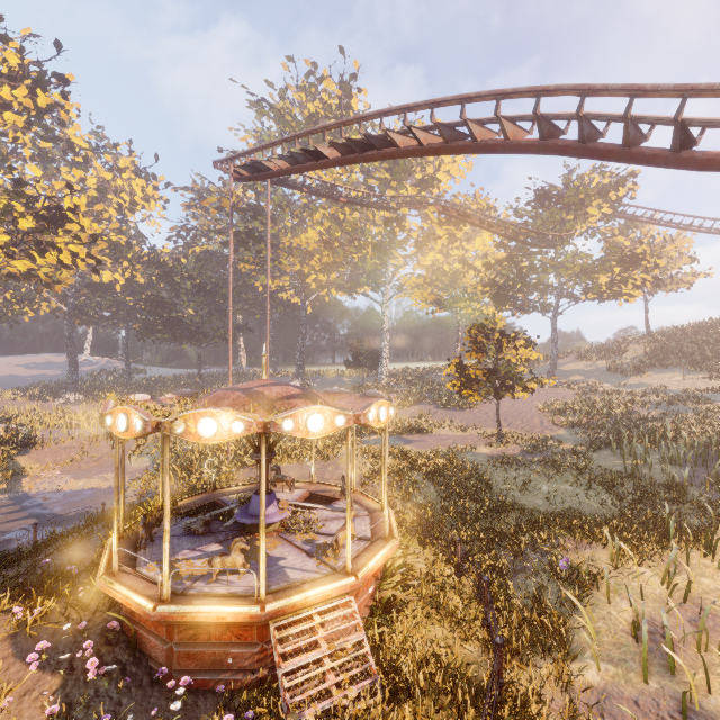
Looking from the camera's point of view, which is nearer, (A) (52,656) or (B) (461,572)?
(A) (52,656)

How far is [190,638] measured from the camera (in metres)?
7.19

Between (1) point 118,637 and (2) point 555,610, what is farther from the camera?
(2) point 555,610

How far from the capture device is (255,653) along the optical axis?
7.18m

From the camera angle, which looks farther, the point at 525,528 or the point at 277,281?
the point at 277,281

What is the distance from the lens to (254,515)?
1020 cm

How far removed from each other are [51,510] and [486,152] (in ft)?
73.2

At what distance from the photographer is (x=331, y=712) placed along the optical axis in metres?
6.34

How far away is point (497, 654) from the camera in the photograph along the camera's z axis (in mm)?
6344

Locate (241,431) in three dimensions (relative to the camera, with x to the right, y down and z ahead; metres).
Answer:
(-2.24, 1.35, 6.81)

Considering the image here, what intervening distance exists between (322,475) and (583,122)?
51.4 feet

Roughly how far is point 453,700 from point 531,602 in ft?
12.7

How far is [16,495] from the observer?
18031 millimetres

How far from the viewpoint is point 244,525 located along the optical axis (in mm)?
10672

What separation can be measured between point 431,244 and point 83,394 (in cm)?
5095

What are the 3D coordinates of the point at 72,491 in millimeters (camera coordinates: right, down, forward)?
(-14958, 6820, 18734)

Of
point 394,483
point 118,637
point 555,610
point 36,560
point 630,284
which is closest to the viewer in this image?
point 118,637

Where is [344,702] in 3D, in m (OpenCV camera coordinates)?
(-0.27, 6.08, 6.39)

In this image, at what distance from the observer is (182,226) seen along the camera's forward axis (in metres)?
60.1

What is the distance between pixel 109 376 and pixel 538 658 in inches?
2922

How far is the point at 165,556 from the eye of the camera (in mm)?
7074

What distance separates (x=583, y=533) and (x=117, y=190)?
64446 millimetres

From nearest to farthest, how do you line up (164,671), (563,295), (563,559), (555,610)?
(164,671) → (555,610) → (563,559) → (563,295)
